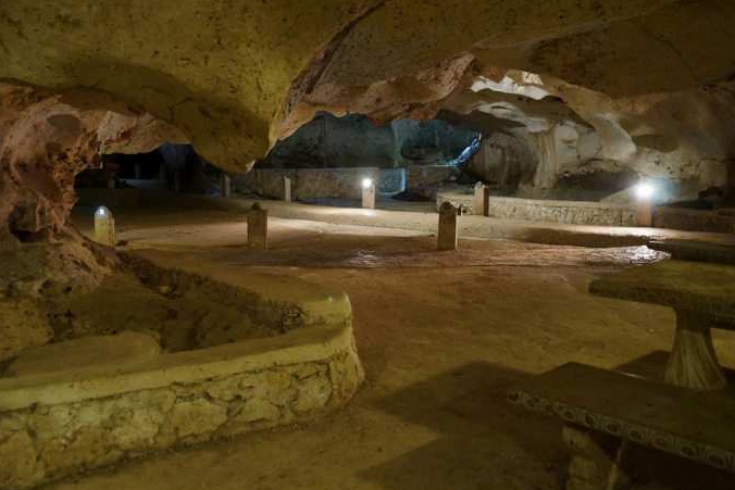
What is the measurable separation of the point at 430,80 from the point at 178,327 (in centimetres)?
614

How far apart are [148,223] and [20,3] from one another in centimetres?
1258

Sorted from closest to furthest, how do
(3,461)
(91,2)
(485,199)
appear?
1. (3,461)
2. (91,2)
3. (485,199)

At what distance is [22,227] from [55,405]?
2.86 m

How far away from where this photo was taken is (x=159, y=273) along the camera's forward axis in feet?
18.7

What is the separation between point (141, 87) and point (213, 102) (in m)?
0.62

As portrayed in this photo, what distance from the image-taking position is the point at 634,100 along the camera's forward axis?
39.8 feet

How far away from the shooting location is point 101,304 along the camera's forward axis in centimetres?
490

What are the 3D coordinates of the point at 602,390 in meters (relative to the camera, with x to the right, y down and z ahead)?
(1.11, 0.69, 2.68)

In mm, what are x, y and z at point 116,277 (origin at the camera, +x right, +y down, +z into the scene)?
(-2488, 323, 5478)

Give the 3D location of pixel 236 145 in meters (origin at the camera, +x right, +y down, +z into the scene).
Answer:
(-1.14, -0.87, 4.82)

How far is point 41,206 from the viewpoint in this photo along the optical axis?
5350mm

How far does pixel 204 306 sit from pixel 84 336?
3.22 ft

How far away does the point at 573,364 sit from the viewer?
10.1ft

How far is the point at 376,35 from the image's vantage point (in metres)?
5.78

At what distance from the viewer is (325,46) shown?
202 inches

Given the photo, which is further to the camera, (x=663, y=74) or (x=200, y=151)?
(x=663, y=74)

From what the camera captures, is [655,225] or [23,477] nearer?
[23,477]

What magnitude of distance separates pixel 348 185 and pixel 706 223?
13.0 metres

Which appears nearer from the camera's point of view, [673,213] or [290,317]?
[290,317]

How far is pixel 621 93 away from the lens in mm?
7556

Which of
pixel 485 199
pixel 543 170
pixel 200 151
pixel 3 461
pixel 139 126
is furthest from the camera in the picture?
pixel 543 170

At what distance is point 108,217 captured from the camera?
34.0ft
